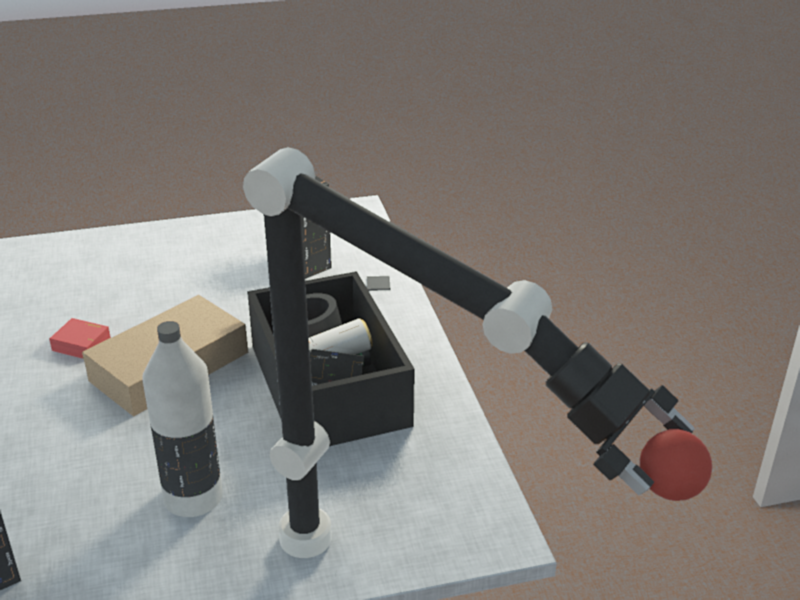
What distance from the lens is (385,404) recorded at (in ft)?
5.385

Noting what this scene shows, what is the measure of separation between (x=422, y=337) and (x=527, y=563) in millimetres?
550

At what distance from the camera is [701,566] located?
247.6 cm

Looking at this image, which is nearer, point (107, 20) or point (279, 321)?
point (279, 321)

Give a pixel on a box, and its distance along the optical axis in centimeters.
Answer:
(137, 345), 176.1 centimeters

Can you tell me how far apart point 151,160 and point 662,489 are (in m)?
3.490

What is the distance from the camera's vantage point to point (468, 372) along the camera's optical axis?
10.132 feet

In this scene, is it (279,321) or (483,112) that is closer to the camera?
(279,321)

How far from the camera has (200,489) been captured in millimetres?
1498

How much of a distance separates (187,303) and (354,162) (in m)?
2.432

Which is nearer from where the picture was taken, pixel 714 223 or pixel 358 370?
pixel 358 370

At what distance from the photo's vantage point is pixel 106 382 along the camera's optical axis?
1.726 meters

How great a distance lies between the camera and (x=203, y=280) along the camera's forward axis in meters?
2.045

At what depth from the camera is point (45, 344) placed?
1869 millimetres

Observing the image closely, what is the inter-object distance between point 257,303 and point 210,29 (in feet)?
13.357

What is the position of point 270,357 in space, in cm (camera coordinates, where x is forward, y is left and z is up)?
(168.5, 21.0, -9.3)

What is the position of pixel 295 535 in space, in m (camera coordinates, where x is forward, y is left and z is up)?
(1.447, 0.146, -0.328)

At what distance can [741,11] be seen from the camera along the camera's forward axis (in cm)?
578.6
